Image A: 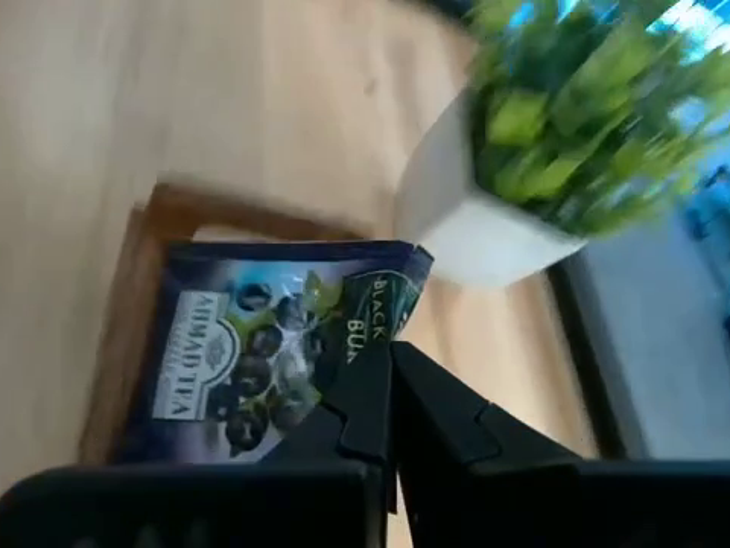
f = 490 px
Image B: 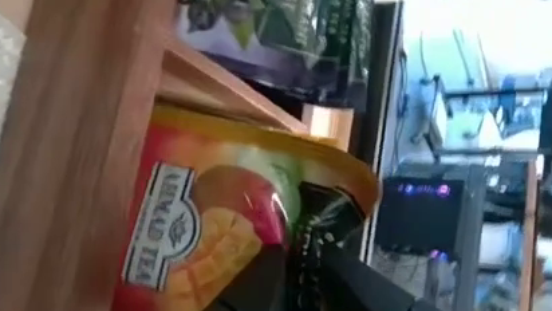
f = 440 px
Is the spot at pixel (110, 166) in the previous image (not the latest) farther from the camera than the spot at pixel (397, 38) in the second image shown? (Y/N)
N
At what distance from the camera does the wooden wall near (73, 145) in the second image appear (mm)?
106 mm
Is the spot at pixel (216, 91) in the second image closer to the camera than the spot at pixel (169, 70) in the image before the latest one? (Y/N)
Y
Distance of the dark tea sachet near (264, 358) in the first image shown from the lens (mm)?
123 mm
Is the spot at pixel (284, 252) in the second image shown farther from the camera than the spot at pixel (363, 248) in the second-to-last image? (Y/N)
N
